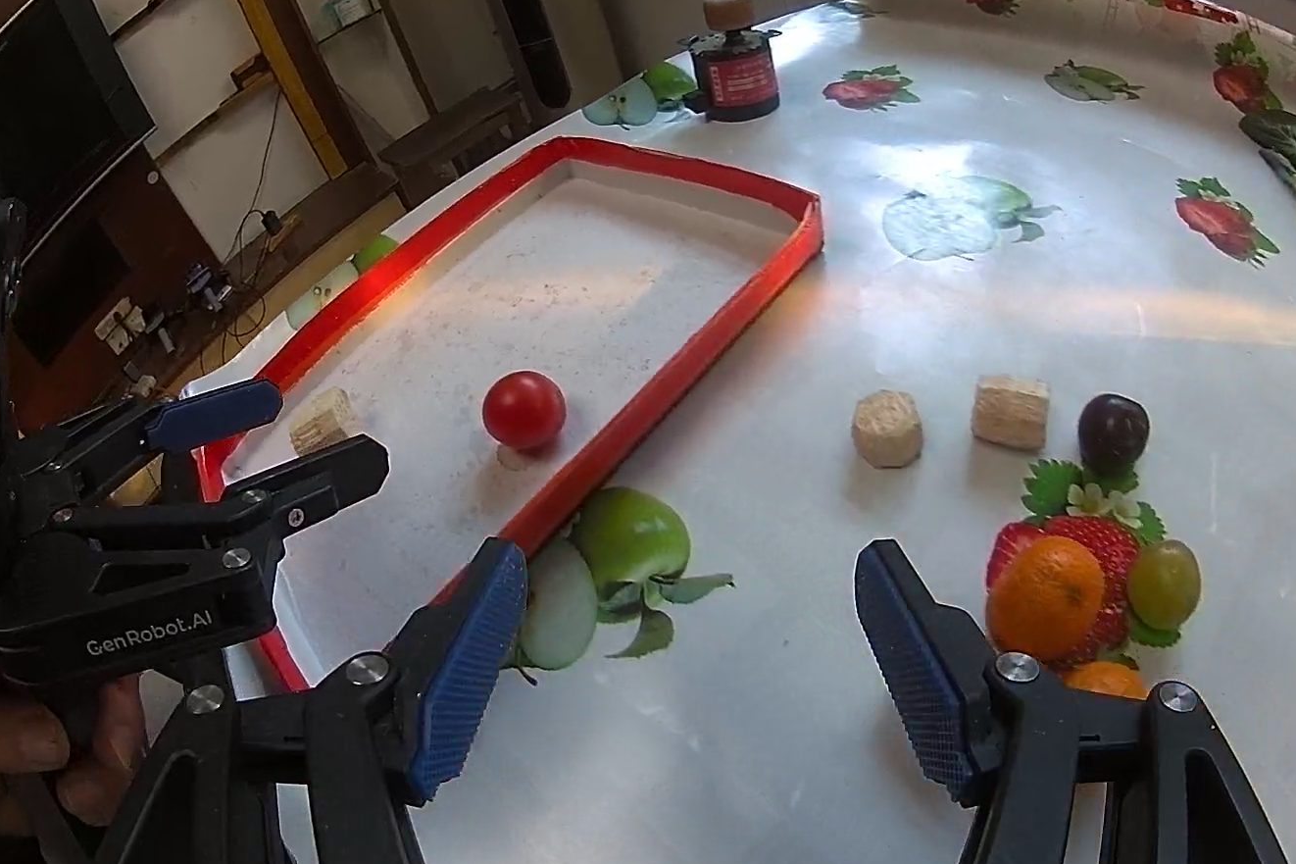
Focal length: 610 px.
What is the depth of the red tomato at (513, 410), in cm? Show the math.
Actual size ≈ 3.2 cm
Opposite edges: (482, 410), (565, 410)
Size in pixels = 565 − 482 = 83 px
Depth = focal length × actual size / size in pixels = 610 × 3.2 / 83 = 23.5 cm
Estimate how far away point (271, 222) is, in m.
1.50
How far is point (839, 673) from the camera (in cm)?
16.1
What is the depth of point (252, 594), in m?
0.09
